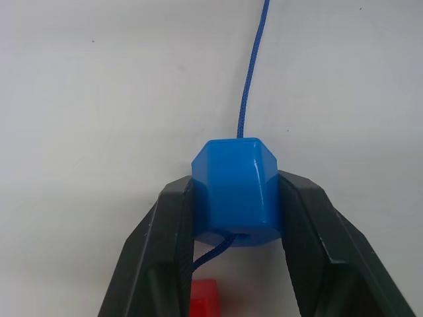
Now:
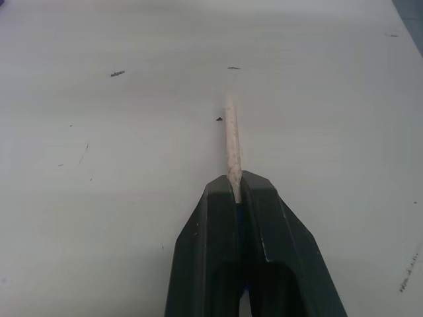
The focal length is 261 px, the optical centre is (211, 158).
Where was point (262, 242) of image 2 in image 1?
on the gripper
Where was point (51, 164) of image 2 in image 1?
out of view
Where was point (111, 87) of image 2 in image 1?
out of view
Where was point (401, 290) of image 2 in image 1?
out of view
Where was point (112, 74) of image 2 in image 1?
out of view
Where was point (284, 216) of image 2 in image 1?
on the gripper
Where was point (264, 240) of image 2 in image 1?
on the gripper
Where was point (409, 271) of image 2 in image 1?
out of view
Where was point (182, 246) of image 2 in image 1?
on the gripper
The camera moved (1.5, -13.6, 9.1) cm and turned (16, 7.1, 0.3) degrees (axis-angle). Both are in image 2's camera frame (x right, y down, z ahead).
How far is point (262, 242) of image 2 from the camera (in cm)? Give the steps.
Same point in image 1: it moves with the camera, so can't triangulate
Estimated depth ≈ 6.2 cm
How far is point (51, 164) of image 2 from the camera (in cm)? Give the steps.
Same point in image 1: out of view, so can't triangulate
Estimated depth ≈ 11.0 cm
